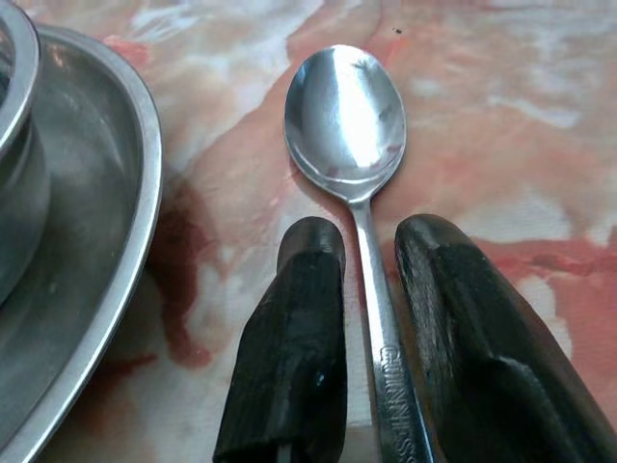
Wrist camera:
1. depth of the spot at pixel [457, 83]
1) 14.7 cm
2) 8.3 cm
1
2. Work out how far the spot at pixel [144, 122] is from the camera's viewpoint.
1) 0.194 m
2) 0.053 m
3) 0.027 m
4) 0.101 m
4
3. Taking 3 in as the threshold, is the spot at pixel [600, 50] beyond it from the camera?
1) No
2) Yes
2
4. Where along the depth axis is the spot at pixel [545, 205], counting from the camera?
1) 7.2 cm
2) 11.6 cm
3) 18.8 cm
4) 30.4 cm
2
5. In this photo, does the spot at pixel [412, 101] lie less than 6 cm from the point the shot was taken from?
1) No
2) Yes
1
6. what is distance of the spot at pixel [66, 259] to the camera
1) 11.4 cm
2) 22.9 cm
1
